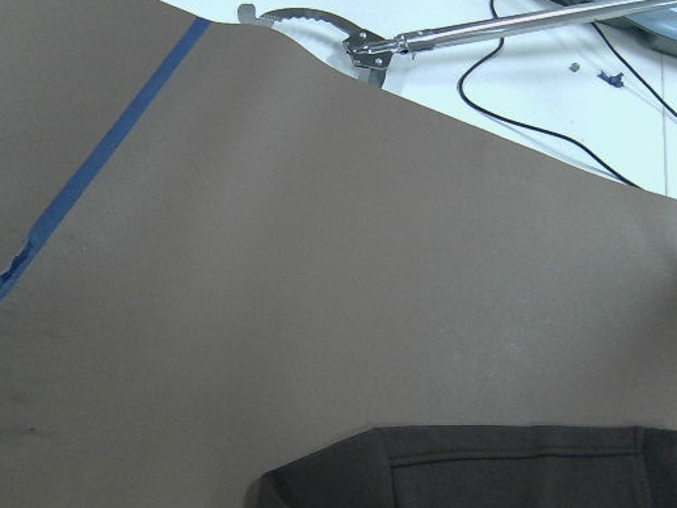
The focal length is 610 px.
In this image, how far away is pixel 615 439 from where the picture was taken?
0.996 feet

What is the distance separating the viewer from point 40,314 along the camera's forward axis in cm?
26.6

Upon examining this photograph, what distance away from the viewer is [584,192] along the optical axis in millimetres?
400

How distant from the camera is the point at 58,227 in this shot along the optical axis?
0.293 m

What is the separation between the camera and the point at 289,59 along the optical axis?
15.86 inches

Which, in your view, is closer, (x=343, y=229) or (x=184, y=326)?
(x=184, y=326)

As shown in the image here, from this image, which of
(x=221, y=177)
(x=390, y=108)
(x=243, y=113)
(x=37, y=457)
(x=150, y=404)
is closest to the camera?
(x=37, y=457)

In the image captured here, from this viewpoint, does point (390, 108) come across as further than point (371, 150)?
Yes

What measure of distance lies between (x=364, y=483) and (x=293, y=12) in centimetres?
46.4

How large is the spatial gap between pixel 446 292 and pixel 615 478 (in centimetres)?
11.9

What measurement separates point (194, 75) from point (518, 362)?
25.1 cm

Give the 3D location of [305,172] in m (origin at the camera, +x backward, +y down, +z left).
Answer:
(-0.352, -0.047, 0.019)

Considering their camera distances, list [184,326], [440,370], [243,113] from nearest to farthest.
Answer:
[184,326] < [440,370] < [243,113]

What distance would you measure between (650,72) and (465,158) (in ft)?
1.392

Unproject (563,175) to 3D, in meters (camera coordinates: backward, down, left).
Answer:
(-0.405, -0.051, -0.145)

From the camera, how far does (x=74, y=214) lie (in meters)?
0.298

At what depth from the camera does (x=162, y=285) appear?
0.289 m

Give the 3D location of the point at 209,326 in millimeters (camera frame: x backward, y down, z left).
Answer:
(-283, 34, 61)

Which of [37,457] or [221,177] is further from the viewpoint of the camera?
[221,177]

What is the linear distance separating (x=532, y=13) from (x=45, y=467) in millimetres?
587

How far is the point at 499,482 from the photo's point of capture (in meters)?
0.276

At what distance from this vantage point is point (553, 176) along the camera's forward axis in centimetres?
40.2

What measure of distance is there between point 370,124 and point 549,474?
22.5 centimetres
